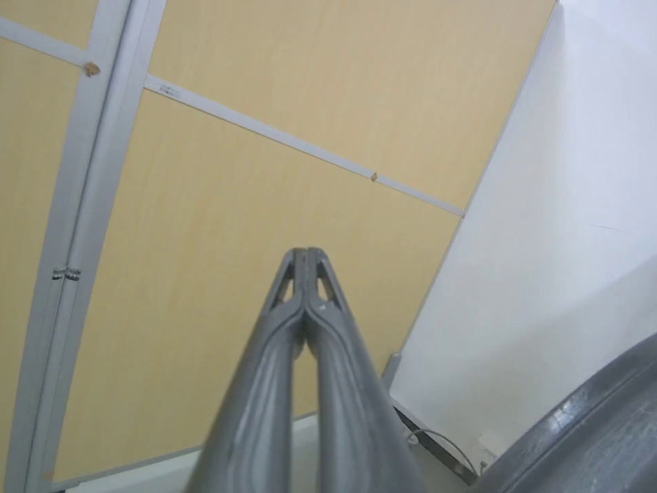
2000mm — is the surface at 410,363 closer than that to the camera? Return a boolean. true
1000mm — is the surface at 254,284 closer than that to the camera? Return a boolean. true
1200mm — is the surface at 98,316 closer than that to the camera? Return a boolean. true
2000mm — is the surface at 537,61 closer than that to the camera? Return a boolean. true
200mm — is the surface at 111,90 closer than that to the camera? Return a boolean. false
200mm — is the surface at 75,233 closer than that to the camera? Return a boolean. false
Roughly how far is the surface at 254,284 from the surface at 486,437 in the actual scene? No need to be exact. 919mm
